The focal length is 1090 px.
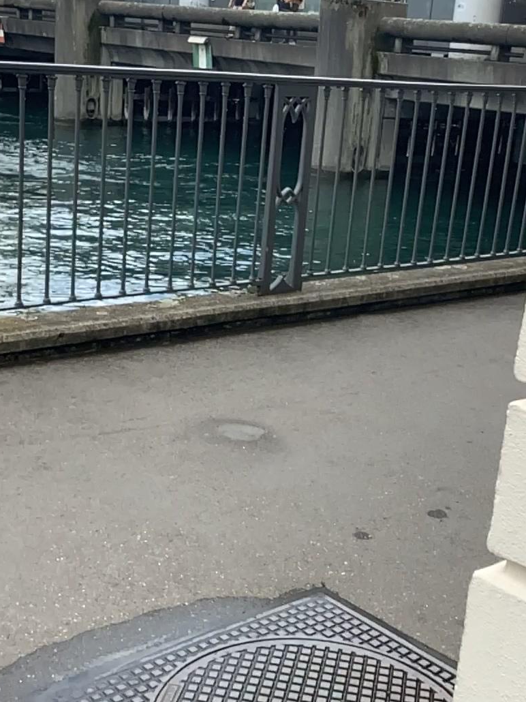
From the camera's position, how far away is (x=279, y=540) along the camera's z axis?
9.82 ft

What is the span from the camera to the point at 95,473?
3302 mm

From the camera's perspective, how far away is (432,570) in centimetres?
289

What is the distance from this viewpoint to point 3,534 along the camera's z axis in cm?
286

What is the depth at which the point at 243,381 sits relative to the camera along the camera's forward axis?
4.27m

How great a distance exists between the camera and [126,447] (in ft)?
11.5

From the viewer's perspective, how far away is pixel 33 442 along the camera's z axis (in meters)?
3.49

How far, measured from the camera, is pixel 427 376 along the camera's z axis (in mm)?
4544

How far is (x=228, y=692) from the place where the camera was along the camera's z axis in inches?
89.0
